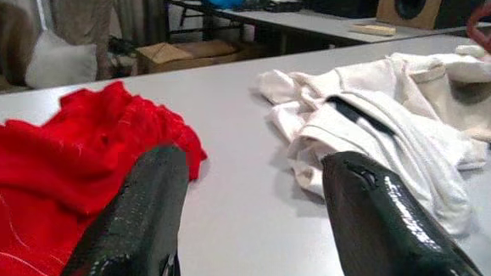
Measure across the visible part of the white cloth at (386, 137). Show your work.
Real size ≈ 21.7 cm
Opposite edges: (277, 127), (487, 147)
Size in pixels = √((487 - 277)² + (147 - 127)²) = 211 px
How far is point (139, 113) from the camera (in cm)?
30.8
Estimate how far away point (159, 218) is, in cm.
6.8
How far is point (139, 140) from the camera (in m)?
0.30
